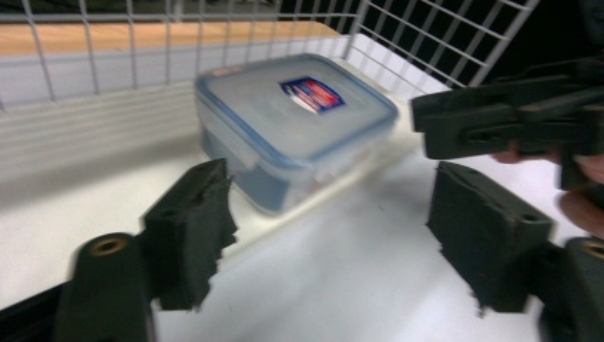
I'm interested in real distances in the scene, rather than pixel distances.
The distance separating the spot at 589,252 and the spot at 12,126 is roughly 26.0 centimeters.
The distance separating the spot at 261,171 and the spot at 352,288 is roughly 8.9 centimeters.
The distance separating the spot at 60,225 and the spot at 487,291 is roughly 17.7 centimeters.
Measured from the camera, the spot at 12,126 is 18.0 centimeters away.
